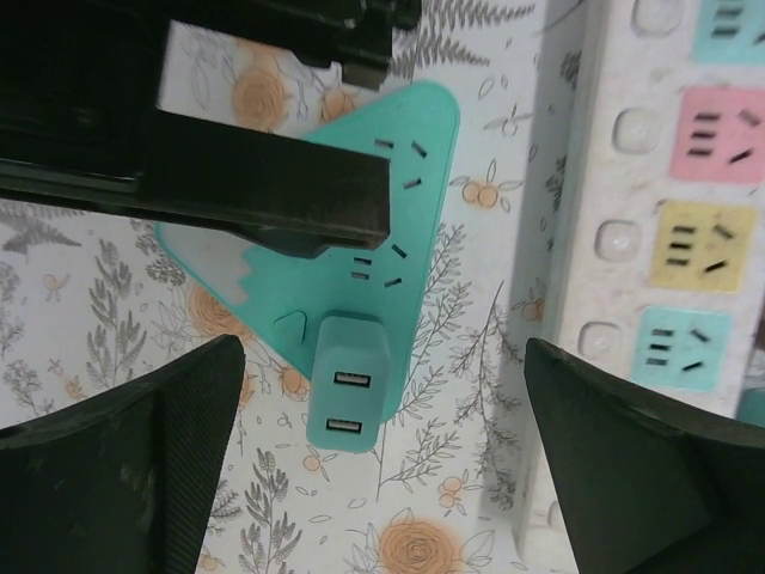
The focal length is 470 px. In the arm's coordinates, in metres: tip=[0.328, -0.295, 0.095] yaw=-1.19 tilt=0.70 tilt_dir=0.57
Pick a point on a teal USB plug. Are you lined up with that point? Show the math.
Teal USB plug: at (348, 385)
Spot straight below the gripper: (403, 308)
Gap right in the image ~ -0.013 m
Gap up in the image ~ -0.016 m
Image right, in the arm's axes = (cos(yaw), sin(yaw)) = (cos(-1.19), sin(-1.19)) = (0.372, -0.928)
Image up, in the arm's axes = (-sin(yaw), cos(yaw)) = (0.928, 0.372)
Move = gap right * image right + gap up * image up = -0.013 * (0.372, -0.928) + (-0.016) * (0.928, 0.372) = (-0.020, 0.006) m
Goal = tip + move = (0.328, -0.295) + (-0.020, 0.006) = (0.308, -0.289) m
Distance to move = sqrt((-0.020)**2 + 0.006**2) = 0.021 m
Lined up (within 0.02 m)? 0.021 >= 0.02, so no
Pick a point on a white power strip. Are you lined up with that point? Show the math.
White power strip: at (622, 179)
Spot straight below the gripper: (403, 308)
Gap right in the image ~ 0.085 m
Gap up in the image ~ 0.053 m
Image right, in the arm's axes = (cos(yaw), sin(yaw)) = (cos(-1.19), sin(-1.19)) = (0.372, -0.928)
Image up, in the arm's axes = (-sin(yaw), cos(yaw)) = (0.928, 0.372)
Move = gap right * image right + gap up * image up = 0.085 * (0.372, -0.928) + 0.053 * (0.928, 0.372) = (0.081, -0.059) m
Goal = tip + move = (0.328, -0.295) + (0.081, -0.059) = (0.409, -0.354) m
Distance to move = sqrt(0.081**2 + (-0.059)**2) = 0.100 m
Lined up (within 0.02 m)? 0.100 >= 0.02, so no
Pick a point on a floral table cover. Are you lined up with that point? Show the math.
Floral table cover: at (460, 466)
Spot straight below the gripper: (403, 308)
Gap right in the image ~ 0.027 m
Gap up in the image ~ -0.092 m
Image right, in the arm's axes = (cos(yaw), sin(yaw)) = (cos(-1.19), sin(-1.19)) = (0.372, -0.928)
Image up, in the arm's axes = (-sin(yaw), cos(yaw)) = (0.928, 0.372)
Move = gap right * image right + gap up * image up = 0.027 * (0.372, -0.928) + (-0.092) * (0.928, 0.372) = (-0.075, -0.059) m
Goal = tip + move = (0.328, -0.295) + (-0.075, -0.059) = (0.253, -0.354) m
Distance to move = sqrt((-0.075)**2 + (-0.059)**2) = 0.095 m
Lined up (within 0.02 m)? 0.095 >= 0.02, so no
